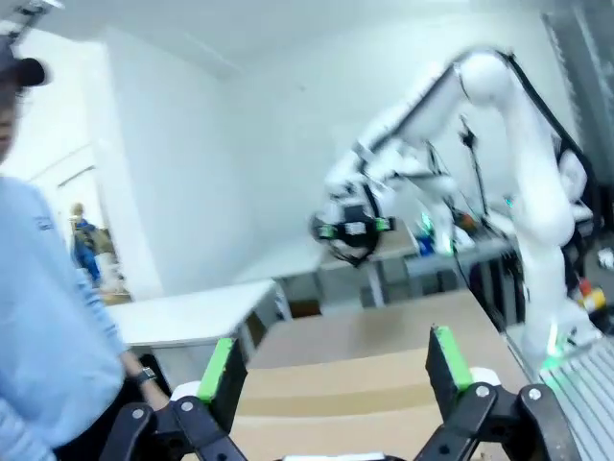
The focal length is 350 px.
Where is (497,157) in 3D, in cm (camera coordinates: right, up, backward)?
(170.0, 83.5, -284.0)

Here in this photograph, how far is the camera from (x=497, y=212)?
2.14m

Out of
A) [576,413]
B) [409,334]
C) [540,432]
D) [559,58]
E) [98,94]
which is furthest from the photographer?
[559,58]

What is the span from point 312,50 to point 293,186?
54.41 inches

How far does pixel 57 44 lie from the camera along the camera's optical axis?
200.1 centimetres

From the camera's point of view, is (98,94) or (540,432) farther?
(98,94)

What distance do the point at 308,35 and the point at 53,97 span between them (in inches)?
94.02

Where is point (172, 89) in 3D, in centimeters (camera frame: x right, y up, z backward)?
(-120.5, 134.3, -257.1)

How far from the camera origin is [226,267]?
9.433 ft

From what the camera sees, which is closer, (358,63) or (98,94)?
(98,94)

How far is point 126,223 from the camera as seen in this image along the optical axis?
6.834ft

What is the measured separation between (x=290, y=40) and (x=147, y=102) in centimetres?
151.7

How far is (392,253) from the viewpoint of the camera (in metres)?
1.82

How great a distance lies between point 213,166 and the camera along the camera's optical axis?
2.98 metres

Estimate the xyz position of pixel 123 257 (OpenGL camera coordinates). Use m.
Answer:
(-1.312, -0.067, -2.141)

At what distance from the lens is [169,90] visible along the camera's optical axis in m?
2.54

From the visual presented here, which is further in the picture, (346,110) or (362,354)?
(346,110)

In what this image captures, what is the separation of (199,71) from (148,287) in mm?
2181

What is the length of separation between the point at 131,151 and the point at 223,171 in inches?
44.06

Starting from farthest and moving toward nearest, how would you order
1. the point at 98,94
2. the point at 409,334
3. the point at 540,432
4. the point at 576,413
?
the point at 98,94 > the point at 409,334 > the point at 576,413 > the point at 540,432

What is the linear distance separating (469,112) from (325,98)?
1.36 metres

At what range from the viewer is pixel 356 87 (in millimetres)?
3019

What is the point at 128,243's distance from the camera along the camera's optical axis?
6.924 feet
